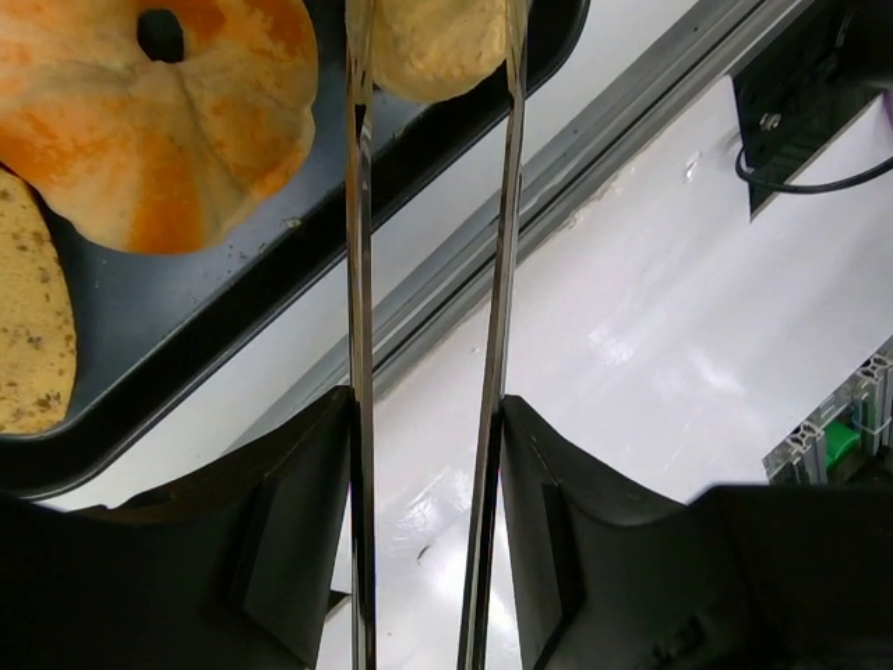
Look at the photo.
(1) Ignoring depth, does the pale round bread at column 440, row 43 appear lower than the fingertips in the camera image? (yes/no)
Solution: No
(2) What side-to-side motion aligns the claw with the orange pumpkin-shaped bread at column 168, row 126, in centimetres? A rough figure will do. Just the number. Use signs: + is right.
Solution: -8
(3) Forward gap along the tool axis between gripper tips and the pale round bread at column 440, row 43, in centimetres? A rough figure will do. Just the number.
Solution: 13
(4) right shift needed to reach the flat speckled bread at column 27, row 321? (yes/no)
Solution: No
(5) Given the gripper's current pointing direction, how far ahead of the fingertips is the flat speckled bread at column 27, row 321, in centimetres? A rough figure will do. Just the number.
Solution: 4
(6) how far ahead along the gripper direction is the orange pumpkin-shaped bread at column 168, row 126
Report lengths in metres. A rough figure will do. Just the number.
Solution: 0.07
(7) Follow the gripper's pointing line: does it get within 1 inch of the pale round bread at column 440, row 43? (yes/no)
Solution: No
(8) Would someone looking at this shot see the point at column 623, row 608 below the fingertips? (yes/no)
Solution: Yes
